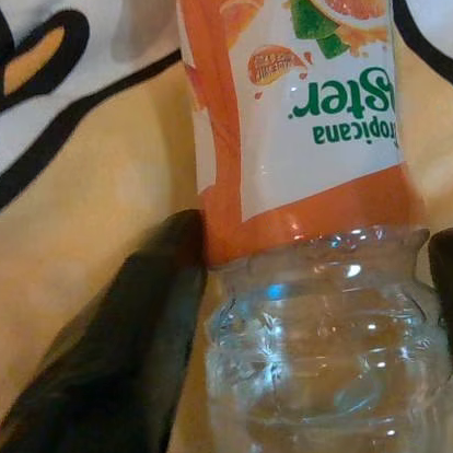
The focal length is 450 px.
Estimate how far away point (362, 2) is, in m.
0.098
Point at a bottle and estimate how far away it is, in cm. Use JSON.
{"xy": [328, 364], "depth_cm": 8.4}
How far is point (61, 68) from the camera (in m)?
0.110
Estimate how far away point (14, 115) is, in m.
0.106
